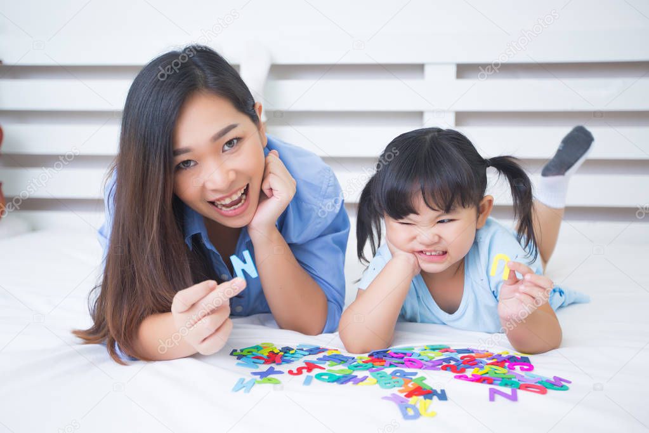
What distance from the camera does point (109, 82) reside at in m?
2.38

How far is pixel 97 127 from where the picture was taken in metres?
2.44

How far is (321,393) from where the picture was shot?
79 centimetres

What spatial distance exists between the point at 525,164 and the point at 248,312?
4.66 feet

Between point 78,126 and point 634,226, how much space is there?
92.8 inches

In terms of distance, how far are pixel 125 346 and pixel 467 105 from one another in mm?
1663

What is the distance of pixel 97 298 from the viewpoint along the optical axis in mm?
1038

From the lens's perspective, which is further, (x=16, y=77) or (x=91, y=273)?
(x=16, y=77)

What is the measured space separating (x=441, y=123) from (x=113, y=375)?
1686 millimetres

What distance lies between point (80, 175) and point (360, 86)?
1.29 metres

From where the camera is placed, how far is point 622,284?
142 cm

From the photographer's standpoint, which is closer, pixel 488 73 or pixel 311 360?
pixel 311 360

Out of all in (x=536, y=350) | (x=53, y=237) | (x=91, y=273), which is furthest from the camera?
(x=53, y=237)

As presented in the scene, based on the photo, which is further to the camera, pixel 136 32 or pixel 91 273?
pixel 136 32

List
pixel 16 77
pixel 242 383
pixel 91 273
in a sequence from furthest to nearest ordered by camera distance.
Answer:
1. pixel 16 77
2. pixel 91 273
3. pixel 242 383

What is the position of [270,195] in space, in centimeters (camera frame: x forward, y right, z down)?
(112, -11, -4)

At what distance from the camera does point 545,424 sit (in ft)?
2.29

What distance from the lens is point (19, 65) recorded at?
2430 mm

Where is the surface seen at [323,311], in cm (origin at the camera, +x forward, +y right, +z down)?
(120, 0, 21)

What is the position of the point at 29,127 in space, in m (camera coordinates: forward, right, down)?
(2.43, -1.29, -0.39)

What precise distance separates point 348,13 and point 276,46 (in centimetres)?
32

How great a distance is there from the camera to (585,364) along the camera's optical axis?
92 cm

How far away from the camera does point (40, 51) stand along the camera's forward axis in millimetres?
2385
